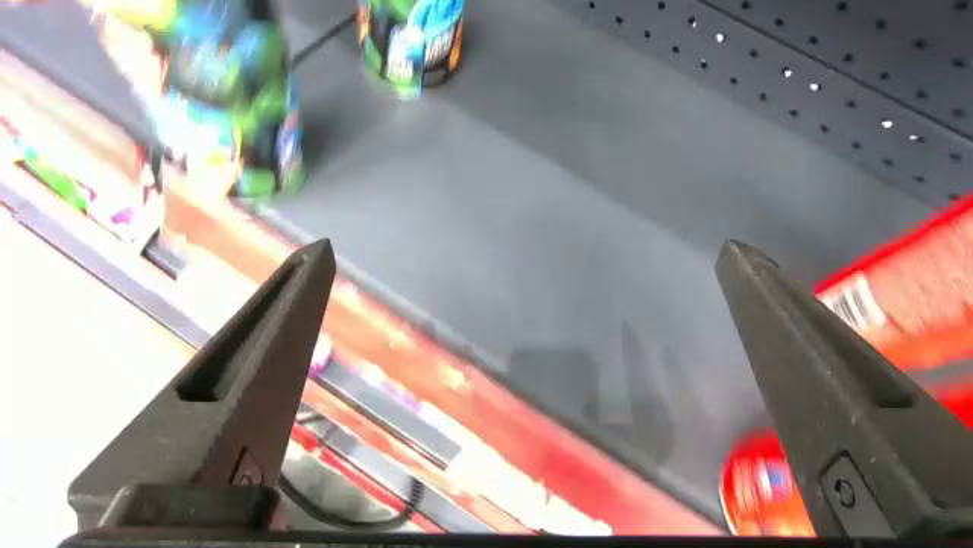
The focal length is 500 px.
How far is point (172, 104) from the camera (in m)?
0.214
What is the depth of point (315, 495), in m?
1.047
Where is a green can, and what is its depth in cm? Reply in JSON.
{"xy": [411, 29], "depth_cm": 29.8}
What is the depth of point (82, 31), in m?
0.326
